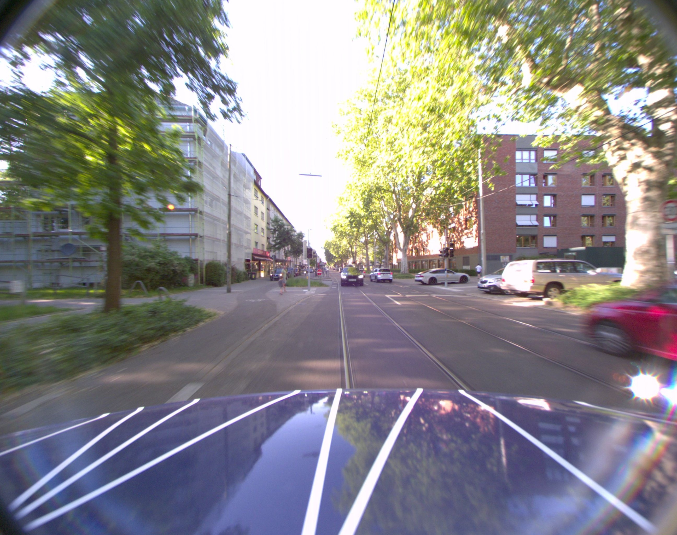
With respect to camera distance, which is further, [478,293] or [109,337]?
[478,293]

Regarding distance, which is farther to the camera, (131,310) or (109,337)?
(131,310)

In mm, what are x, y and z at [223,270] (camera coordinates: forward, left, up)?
(20771, 10185, -40)

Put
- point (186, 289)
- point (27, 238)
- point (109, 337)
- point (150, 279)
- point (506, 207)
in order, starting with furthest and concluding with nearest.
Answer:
1. point (506, 207)
2. point (27, 238)
3. point (186, 289)
4. point (150, 279)
5. point (109, 337)

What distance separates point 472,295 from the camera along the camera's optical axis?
45.4 ft

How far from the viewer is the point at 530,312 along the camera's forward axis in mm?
8670

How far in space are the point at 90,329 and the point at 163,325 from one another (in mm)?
1369

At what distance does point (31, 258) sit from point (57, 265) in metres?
1.74

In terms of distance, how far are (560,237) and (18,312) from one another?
170ft

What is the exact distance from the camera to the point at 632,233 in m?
7.96

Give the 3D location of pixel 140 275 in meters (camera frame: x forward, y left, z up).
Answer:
(13.43, 11.28, -0.31)

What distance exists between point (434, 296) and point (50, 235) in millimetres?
26639

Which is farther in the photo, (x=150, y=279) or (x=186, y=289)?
(x=186, y=289)

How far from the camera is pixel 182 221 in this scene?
19.5m

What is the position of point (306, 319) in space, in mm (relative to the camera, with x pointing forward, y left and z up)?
(8037, 1123, -1657)

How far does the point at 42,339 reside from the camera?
4.50 meters

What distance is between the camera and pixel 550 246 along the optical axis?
1375 inches

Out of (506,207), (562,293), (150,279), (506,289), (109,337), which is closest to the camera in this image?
(109,337)

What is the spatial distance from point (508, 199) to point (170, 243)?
4209 cm

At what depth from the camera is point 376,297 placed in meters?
13.0

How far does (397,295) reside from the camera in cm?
1360

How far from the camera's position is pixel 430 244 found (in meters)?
50.0

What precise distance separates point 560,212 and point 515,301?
35365 mm
